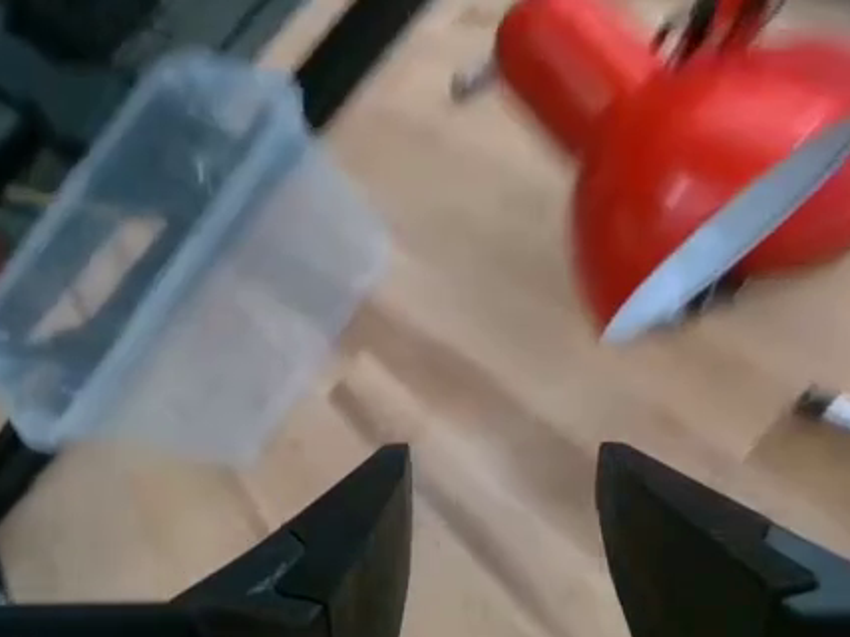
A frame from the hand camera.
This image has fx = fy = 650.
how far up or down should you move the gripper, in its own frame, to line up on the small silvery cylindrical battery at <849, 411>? Down: 7.3 cm.
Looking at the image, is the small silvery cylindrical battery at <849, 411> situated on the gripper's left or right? Right.
